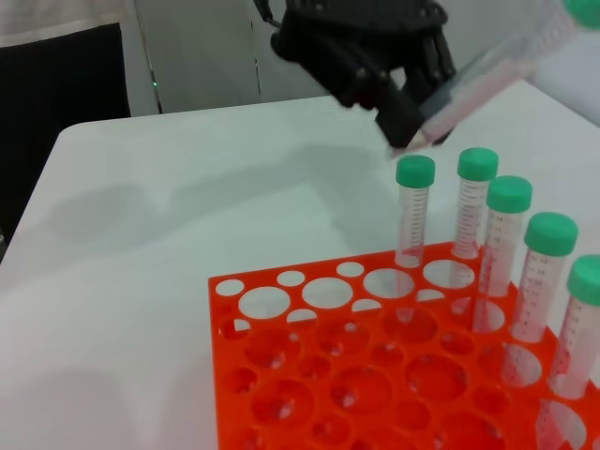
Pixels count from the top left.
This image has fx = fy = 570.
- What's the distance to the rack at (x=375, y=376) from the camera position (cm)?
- The depth is 27.5 cm.
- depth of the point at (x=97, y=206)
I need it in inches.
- Roughly 21.0 in from the viewpoint.
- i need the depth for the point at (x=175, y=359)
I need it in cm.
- The point at (x=175, y=359) sits about 37.0 cm away.
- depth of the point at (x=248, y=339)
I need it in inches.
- 11.6 in, roughly.
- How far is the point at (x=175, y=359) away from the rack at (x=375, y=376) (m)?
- Close to 0.152 m.
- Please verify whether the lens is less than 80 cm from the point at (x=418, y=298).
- Yes
